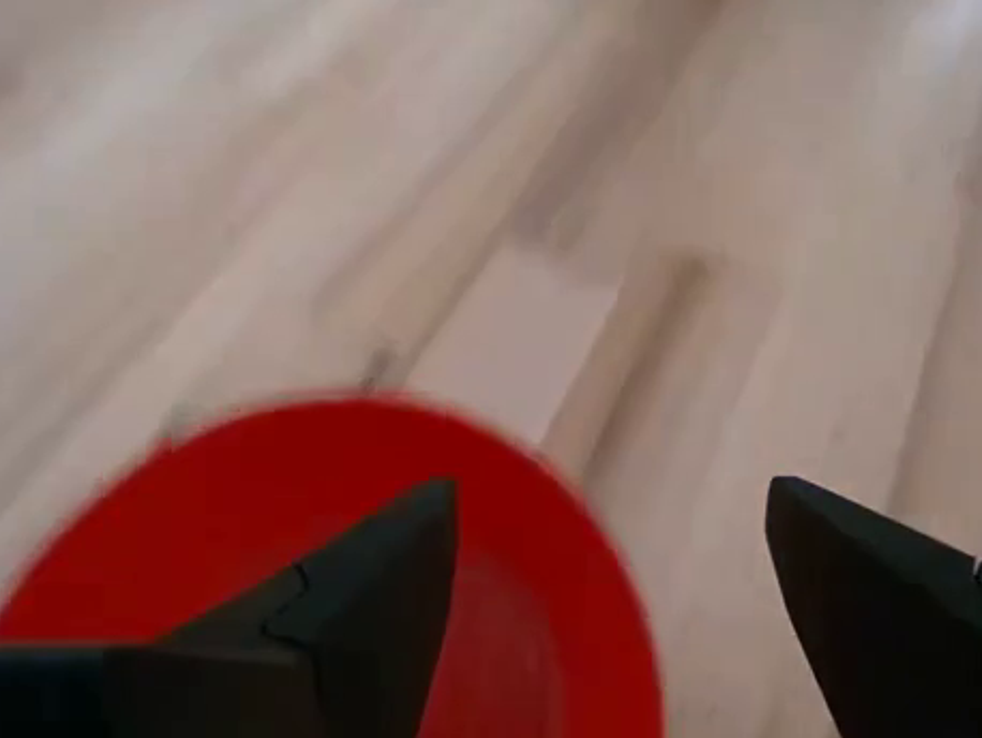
### tool tip to the red bowl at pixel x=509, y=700, distance please
3.1 inches

